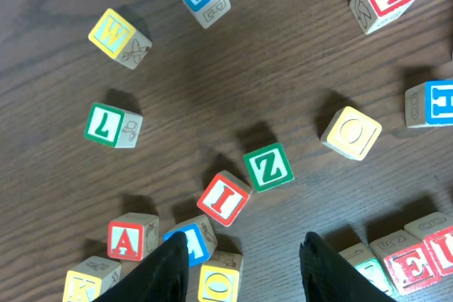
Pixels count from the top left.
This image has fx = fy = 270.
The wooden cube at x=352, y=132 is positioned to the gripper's right.
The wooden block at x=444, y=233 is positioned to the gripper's right.
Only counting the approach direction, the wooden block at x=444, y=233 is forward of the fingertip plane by 7.3 centimeters.
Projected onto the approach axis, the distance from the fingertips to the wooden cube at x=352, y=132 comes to 10.8 centimeters.
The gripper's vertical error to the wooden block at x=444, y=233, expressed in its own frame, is 6.1 centimeters down.
